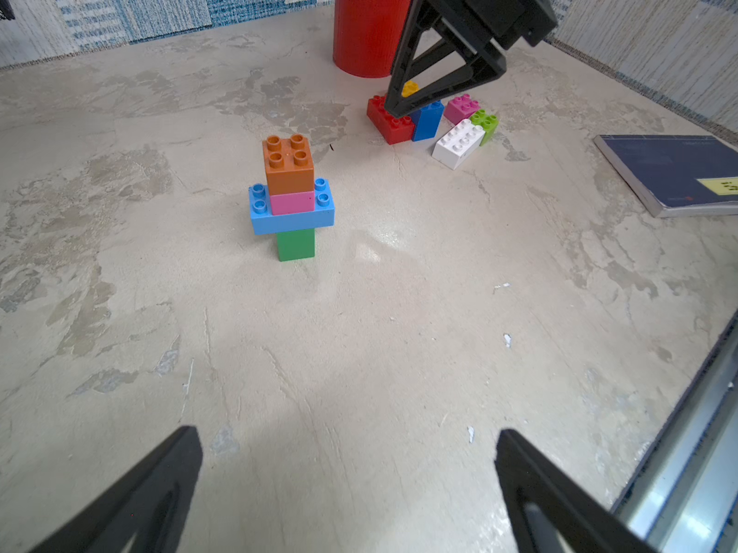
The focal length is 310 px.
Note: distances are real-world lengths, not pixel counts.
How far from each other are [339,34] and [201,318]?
0.400 metres

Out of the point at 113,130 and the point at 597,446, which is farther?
the point at 113,130

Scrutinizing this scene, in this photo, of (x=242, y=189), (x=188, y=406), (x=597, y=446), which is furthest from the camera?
(x=242, y=189)

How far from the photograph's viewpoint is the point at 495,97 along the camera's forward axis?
0.454m

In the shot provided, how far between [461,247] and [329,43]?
0.394 meters

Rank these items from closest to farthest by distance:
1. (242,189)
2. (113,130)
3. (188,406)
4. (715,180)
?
(188,406) < (242,189) < (113,130) < (715,180)

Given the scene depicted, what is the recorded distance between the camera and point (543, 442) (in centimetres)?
22.3

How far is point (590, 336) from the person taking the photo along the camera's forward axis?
272mm

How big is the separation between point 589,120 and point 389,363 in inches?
17.81

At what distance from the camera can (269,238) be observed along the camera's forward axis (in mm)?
277

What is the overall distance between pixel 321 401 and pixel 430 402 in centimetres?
7.8

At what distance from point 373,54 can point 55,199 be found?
396 mm

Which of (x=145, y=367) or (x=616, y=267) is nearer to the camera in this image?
(x=145, y=367)

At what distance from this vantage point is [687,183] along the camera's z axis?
378 mm

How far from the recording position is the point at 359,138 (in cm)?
36.4

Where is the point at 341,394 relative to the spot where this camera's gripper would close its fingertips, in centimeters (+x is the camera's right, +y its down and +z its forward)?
(-1.5, 3.0, 12.4)

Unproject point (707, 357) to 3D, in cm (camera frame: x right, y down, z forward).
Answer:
(28.2, 6.3, 27.7)

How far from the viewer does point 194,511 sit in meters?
0.177

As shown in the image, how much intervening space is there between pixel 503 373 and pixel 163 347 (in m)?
0.253

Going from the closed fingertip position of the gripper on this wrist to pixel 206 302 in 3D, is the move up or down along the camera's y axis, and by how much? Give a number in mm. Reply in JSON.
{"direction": "up", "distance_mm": 29}

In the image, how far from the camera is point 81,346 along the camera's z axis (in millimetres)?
212

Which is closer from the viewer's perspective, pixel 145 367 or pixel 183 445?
pixel 183 445

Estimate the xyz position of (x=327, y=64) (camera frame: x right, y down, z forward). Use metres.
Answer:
(-0.062, -0.291, 0.443)

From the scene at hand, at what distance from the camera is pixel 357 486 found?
195 mm

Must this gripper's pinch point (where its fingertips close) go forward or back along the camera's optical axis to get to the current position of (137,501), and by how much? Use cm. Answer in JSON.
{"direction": "back", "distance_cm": 3.2}

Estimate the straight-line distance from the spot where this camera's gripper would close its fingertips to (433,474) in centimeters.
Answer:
13.7

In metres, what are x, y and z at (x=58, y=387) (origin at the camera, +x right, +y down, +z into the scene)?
(-0.208, 0.070, 0.198)
